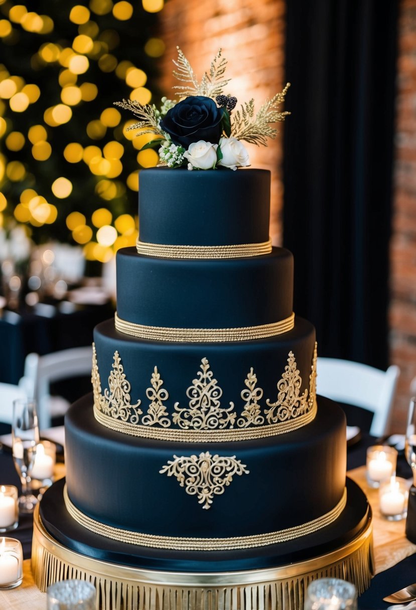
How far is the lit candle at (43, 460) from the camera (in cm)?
233.8
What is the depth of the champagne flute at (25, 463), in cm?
220.5
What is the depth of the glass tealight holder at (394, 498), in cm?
216.2
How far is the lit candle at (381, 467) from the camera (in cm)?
233.0
